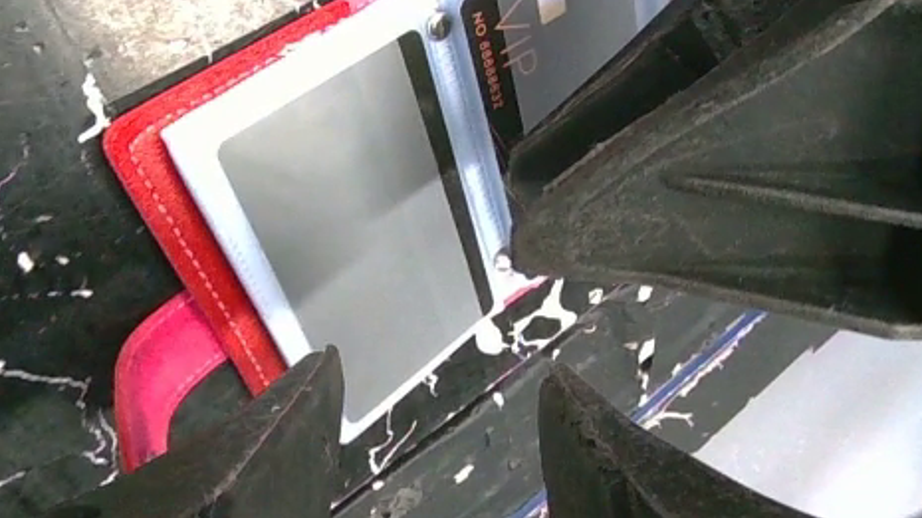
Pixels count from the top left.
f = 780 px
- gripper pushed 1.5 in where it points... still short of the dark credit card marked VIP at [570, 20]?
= Yes.
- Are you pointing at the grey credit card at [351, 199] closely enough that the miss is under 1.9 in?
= Yes.
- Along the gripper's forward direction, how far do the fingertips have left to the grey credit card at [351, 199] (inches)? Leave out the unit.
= 1.8
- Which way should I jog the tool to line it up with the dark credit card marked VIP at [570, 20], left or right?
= right
